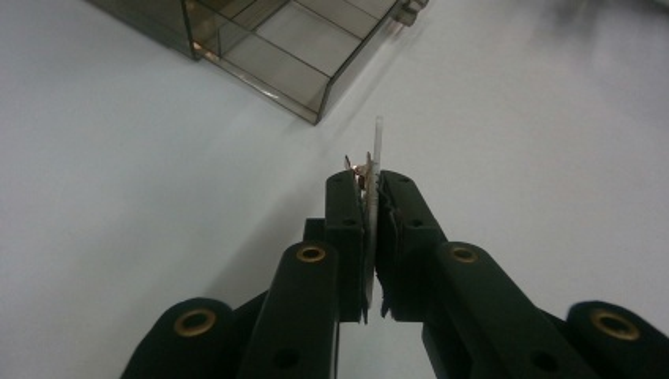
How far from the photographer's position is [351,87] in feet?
0.65

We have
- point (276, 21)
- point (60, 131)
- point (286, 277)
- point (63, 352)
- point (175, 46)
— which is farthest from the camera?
point (276, 21)

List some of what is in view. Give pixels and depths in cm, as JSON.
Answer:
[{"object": "thin card", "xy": [371, 207], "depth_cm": 9.3}]

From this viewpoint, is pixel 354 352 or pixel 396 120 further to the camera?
pixel 396 120

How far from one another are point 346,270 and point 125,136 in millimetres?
132

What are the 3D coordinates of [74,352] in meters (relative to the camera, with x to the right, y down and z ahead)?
(-0.087, 0.055, 0.114)

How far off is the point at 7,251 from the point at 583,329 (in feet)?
0.57

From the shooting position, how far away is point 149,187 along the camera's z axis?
0.480 feet

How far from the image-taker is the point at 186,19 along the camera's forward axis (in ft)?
0.53

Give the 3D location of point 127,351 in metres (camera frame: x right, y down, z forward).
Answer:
(-0.072, 0.056, 0.117)

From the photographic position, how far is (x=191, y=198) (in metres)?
0.15

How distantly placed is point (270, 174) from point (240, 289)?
0.178ft

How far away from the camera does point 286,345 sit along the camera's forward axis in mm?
51

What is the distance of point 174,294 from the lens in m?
0.13

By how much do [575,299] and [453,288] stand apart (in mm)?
141

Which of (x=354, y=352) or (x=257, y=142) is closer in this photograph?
(x=354, y=352)

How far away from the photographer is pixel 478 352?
5.3 cm

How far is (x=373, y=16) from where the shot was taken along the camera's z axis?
0.24m
